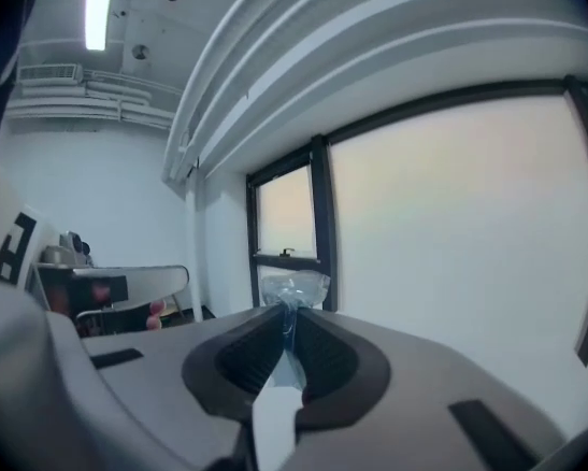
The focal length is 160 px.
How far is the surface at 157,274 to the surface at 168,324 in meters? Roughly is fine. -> Approx. 2.5 meters
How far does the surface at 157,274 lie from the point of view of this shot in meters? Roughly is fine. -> Approx. 0.1 meters
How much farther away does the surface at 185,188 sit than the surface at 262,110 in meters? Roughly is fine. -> Approx. 1.1 meters
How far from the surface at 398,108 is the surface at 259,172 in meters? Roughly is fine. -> Approx. 1.2 meters
